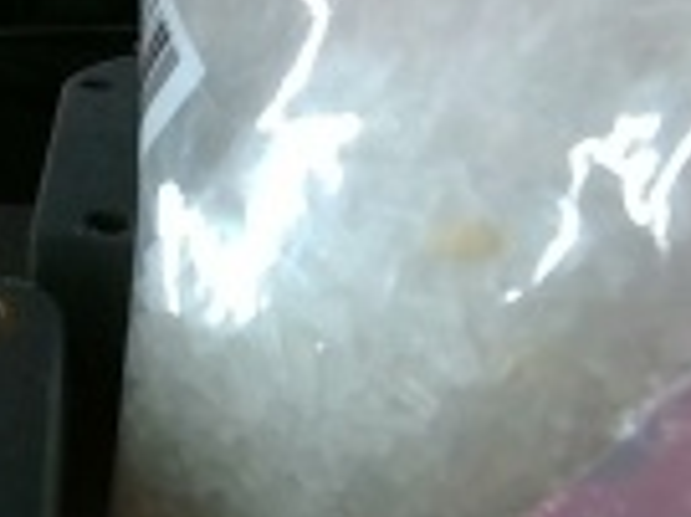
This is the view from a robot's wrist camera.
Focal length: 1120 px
Question: Identify the one closer to the camera: the point at (299, 325) or the point at (58, 2). Reply in plain English.
Answer: The point at (299, 325) is closer.

Question: Compared with the point at (104, 345), is the point at (560, 325) farther from the camera?
Answer: no

Question: Can you tell how far the point at (473, 289) is from the camera? Reply in plain English.
Answer: 6.7 cm, roughly.

Question: I want to know how far the point at (560, 325) is from the point at (314, 432). Reply in plain English.
Answer: It's about 1.8 cm.

Question: How far would I have to move to get from the point at (104, 345) to the point at (473, 289) in a straight line? Reply in plain English.
Answer: Around 3.4 cm, point to point.

